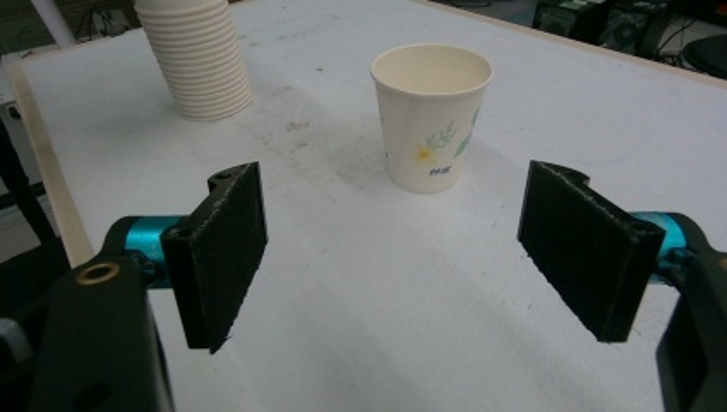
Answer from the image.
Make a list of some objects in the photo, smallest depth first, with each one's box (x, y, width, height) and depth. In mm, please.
1. white paper cup: [370, 45, 122, 149]; 200 mm
2. stack of paper cups: [135, 0, 115, 120]; 305 mm

